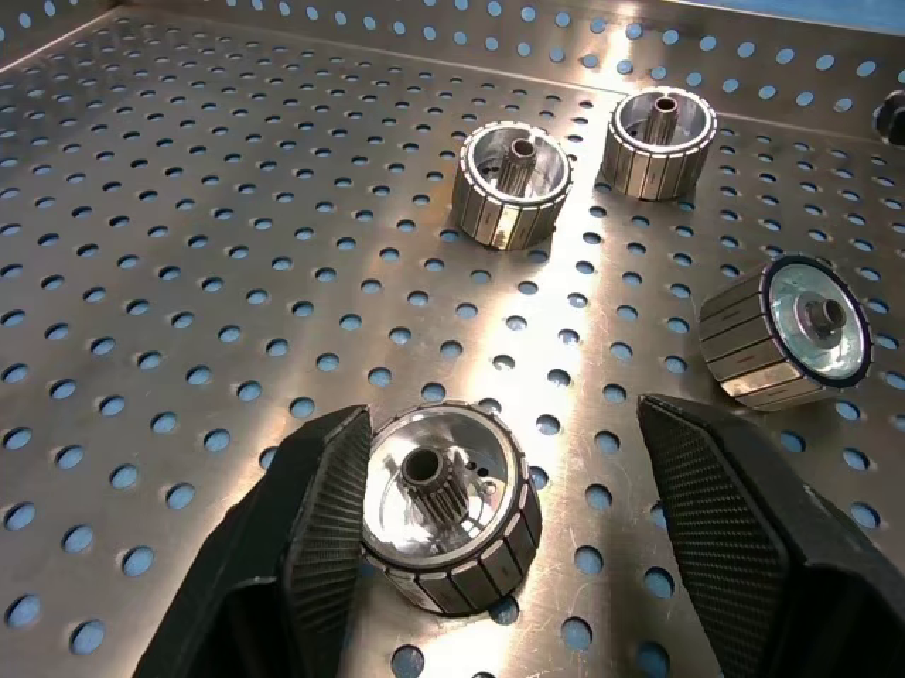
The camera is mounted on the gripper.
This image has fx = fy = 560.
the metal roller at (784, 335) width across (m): 0.04
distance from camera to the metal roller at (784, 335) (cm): 13
